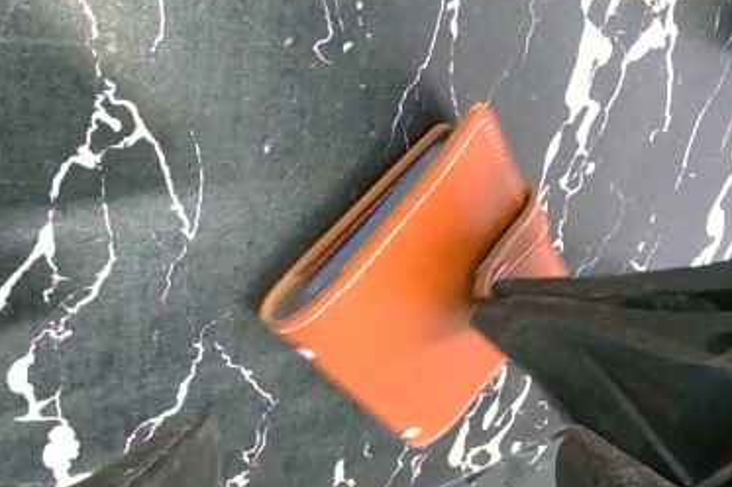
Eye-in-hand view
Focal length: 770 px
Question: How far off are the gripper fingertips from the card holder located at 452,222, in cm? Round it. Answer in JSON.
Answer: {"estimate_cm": 8}

